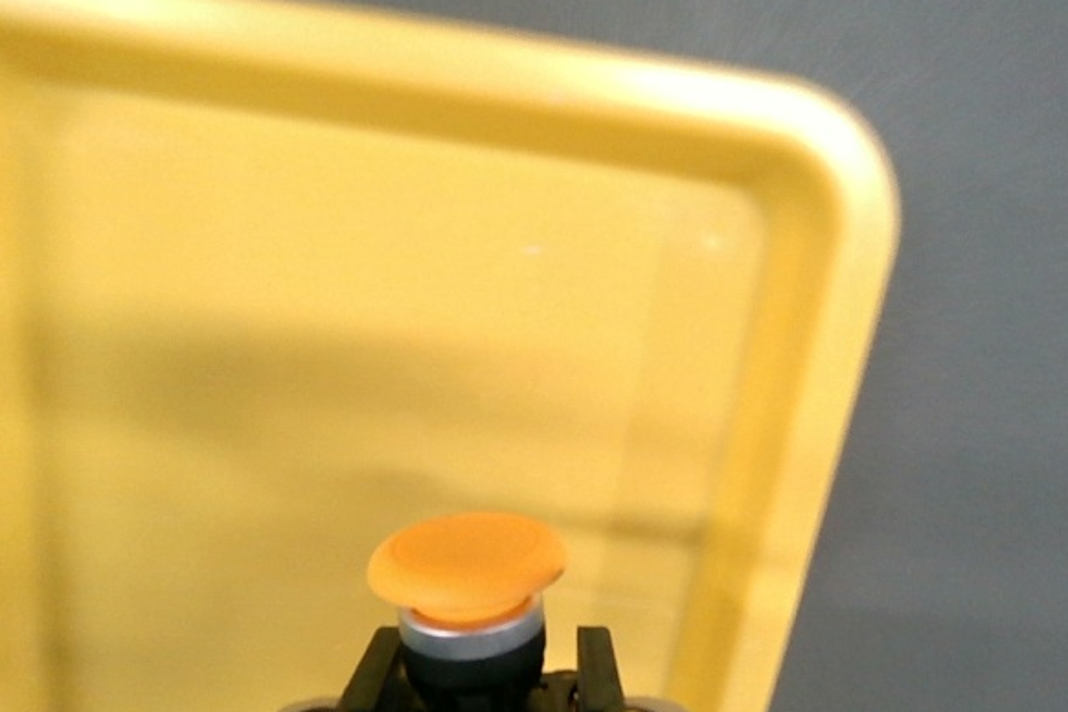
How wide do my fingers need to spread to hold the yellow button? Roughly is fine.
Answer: 4 centimeters
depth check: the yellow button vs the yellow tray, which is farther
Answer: the yellow tray
